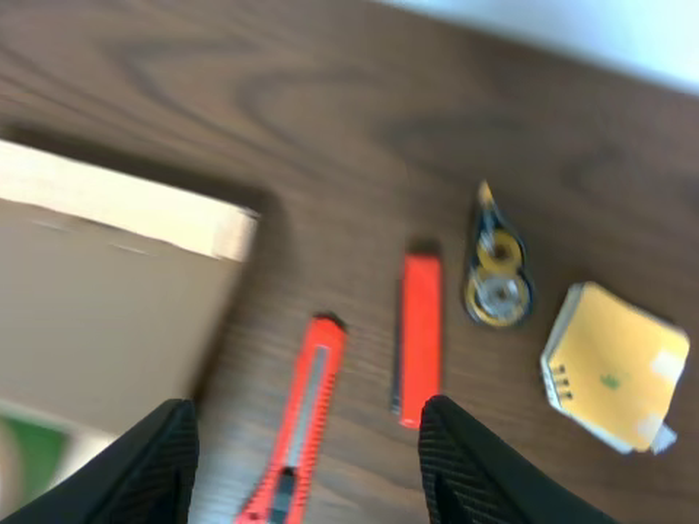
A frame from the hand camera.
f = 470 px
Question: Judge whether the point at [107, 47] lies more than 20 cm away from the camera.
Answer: Yes.

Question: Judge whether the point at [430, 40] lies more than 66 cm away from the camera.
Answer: No.

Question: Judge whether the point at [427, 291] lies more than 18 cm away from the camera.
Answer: Yes.

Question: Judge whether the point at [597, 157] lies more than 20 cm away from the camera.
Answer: Yes.

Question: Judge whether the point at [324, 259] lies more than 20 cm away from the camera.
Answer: Yes.

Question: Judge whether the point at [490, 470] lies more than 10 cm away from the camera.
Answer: No.

